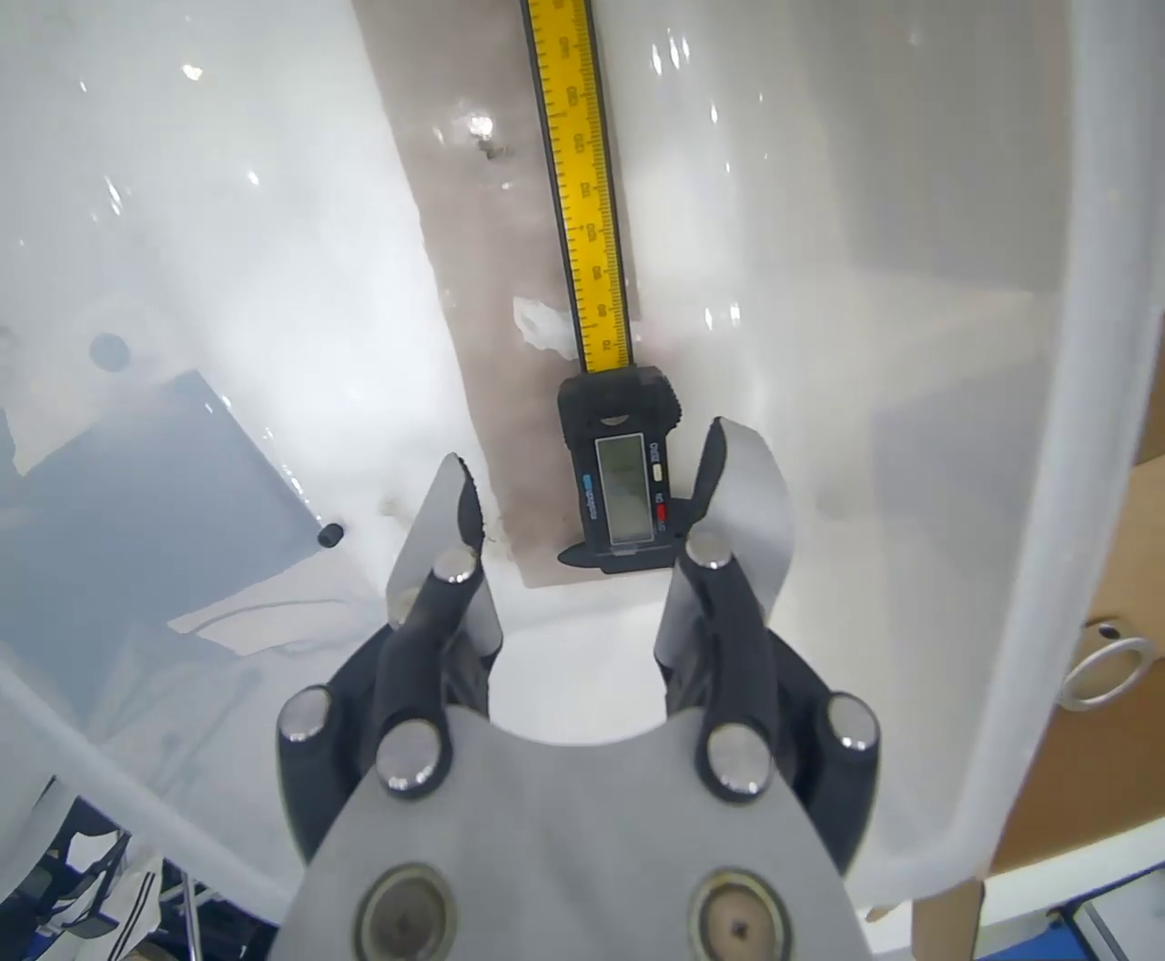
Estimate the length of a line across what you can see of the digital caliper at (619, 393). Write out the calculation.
True size ≈ 13.0 cm
Edge pixels: (600, 85), (630, 570)
Size in pixels = √((630 - 600)² + (570 - 85)²) = 486 px
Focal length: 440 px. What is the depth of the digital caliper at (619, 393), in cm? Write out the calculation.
Depth = focal length × true size / size in pixels = 440 × 13.0 / 486 = 11.8 cm
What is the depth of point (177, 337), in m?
0.135
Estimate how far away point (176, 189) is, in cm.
11.6
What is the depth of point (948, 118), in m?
0.103
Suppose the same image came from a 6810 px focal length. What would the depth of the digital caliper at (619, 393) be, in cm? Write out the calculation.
Depth = focal length × true size / size in pixels = 6810 × 13.0 / 486 = 182.2 cm
